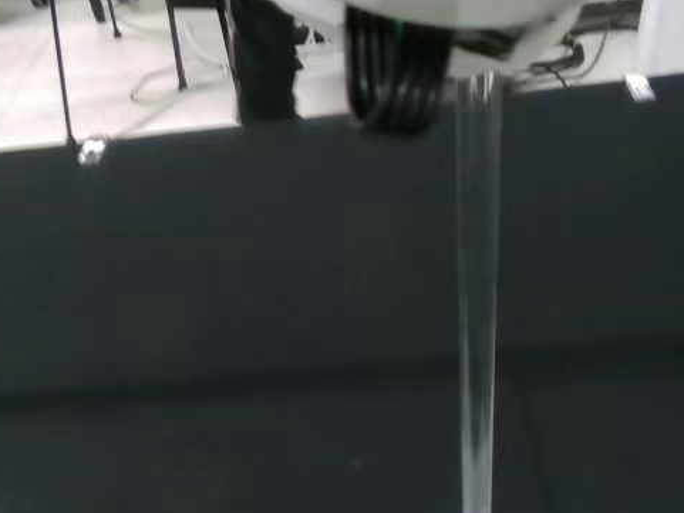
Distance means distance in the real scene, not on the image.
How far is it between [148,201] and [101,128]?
178.7 centimetres

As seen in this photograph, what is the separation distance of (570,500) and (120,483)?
254 millimetres

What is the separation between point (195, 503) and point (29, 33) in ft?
9.52

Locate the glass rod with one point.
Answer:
(475, 343)

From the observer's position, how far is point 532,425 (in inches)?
19.76

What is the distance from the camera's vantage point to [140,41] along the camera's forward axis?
9.404ft

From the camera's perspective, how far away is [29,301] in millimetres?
649

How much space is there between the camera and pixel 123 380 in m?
0.57

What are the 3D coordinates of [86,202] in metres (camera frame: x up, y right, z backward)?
(0.046, -0.219, -0.748)

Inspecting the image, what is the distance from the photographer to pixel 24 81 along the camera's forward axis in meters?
2.73

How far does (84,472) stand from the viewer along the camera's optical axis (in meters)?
0.51

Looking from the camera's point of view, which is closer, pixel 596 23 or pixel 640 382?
pixel 640 382

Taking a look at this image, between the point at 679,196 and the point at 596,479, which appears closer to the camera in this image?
the point at 596,479

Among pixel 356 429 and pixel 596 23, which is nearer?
pixel 356 429

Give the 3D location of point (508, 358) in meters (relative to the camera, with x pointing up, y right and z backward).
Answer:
(-0.065, 0.105, -0.545)

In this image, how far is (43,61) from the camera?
111.66 inches

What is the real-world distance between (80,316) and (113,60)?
230.6cm

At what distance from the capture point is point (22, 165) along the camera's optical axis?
0.81 metres
